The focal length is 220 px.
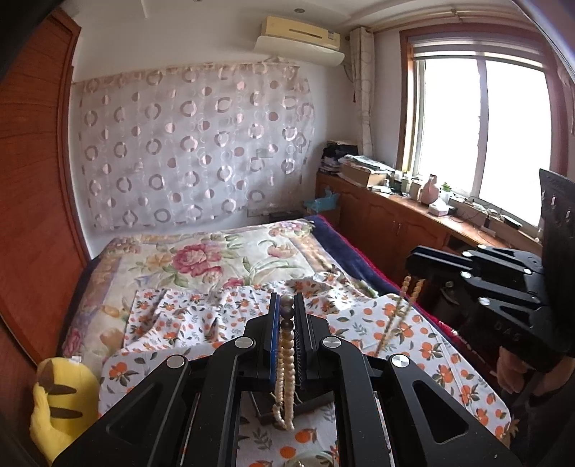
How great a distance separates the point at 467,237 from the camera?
959mm

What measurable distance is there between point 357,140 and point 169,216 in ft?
6.565

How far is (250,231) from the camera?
1.388 meters

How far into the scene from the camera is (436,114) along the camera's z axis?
1.347 meters

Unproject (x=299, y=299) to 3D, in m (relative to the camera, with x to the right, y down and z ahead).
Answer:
(0.007, 0.029, 0.116)

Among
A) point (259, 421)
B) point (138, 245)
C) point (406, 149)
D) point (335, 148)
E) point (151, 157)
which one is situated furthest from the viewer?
point (335, 148)

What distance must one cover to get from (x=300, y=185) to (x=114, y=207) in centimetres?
188.2

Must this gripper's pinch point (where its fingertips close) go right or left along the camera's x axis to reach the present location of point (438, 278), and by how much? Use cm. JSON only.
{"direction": "right", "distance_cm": 10.5}

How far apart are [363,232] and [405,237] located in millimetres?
439

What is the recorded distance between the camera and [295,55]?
5.073 feet

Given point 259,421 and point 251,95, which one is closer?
point 259,421

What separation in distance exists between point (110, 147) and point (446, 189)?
2.772m

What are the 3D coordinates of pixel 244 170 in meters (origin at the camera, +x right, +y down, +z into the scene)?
(-0.400, -0.697, 1.974)

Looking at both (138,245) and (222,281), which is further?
(138,245)

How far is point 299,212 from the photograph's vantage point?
7.539ft

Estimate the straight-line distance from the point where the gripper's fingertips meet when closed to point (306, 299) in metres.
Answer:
0.760

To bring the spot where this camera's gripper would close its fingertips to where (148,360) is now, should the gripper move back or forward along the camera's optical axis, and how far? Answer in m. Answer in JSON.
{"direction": "forward", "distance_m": 0.175}

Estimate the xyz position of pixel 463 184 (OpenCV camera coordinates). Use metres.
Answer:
(1.415, -0.480, 1.306)

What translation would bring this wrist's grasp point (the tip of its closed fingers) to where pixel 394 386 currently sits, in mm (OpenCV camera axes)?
(34, 10, -78)

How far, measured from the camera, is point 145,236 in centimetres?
120.4

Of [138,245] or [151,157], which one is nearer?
[138,245]

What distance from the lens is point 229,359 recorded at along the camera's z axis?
0.228 feet

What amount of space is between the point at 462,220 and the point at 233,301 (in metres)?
1.555

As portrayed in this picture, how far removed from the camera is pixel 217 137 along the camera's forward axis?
1726 millimetres

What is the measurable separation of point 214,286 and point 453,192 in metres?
1.821

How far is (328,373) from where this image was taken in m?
0.066

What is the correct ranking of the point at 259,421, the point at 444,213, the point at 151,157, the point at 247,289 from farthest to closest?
1. the point at 151,157
2. the point at 444,213
3. the point at 247,289
4. the point at 259,421
